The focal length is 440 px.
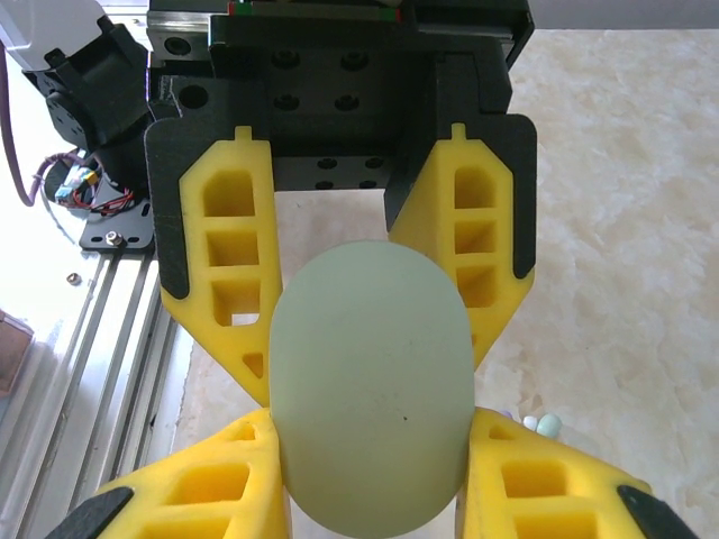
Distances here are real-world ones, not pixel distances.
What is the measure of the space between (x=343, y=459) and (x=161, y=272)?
0.05 m

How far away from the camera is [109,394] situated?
13.65 inches

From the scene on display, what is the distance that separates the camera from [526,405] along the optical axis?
0.34 metres

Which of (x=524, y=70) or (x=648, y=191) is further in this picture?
(x=524, y=70)

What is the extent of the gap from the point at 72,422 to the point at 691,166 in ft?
2.07

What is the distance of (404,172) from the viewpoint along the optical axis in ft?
0.43

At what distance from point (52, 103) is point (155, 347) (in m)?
0.21

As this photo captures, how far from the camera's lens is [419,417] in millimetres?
82

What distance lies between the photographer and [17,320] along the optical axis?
35.2cm

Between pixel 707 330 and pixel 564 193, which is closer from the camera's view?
pixel 707 330

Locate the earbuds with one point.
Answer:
(542, 425)

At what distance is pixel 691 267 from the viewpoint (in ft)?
1.32

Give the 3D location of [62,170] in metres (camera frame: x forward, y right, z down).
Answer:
(0.469, -0.319, -0.112)

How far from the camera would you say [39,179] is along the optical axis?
456mm

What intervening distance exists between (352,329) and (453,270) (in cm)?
3.4

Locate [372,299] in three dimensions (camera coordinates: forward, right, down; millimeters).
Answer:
(84, 2, 5)

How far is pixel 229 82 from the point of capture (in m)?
0.10

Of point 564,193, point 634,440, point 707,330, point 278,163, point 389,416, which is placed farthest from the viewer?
point 564,193
